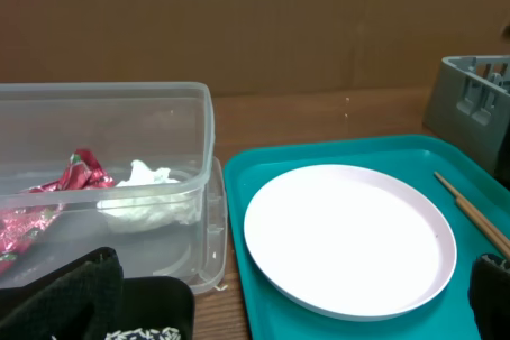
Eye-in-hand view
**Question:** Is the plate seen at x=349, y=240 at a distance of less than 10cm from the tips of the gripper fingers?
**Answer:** no

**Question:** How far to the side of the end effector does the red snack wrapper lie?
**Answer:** left by 17.4cm

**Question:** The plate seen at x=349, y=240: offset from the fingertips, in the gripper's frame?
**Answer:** right by 4.8cm, down by 15.7cm and forward by 18.8cm

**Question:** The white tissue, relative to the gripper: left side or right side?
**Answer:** left

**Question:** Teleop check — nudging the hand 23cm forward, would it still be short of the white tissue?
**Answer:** no

